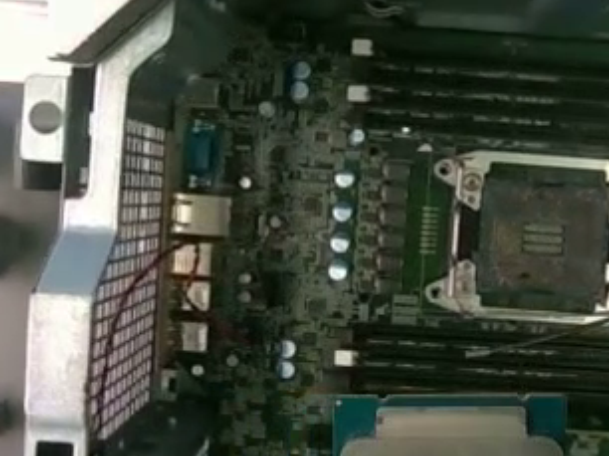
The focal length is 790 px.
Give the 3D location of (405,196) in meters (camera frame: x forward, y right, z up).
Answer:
(0.352, 0.045, 0.014)

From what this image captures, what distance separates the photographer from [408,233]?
35.7 centimetres

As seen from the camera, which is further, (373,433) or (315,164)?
(315,164)

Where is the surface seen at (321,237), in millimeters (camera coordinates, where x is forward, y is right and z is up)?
(361, 8, -4)

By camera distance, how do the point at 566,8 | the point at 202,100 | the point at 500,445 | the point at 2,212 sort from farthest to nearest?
the point at 2,212 > the point at 202,100 > the point at 566,8 > the point at 500,445

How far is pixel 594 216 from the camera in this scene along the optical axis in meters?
0.346

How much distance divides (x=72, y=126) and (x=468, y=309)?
19.8 cm

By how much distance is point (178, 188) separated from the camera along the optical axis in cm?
34.8

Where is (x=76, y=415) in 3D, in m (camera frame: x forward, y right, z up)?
(0.218, -0.059, -0.049)

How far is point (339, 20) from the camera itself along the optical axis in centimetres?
35.4

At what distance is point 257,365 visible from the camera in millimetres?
367

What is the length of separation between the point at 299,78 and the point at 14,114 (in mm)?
136

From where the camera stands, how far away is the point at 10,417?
39.1 centimetres

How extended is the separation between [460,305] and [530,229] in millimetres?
47

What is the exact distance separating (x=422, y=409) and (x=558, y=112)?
0.232 meters

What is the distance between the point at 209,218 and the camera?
0.336m

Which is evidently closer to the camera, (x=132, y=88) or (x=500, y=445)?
(x=500, y=445)

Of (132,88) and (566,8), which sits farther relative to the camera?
(566,8)

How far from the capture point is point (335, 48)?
14.11 inches

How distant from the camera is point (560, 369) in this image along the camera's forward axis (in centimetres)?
35.2

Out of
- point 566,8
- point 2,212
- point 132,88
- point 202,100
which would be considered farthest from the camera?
point 2,212

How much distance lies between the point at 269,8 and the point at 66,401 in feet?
0.630
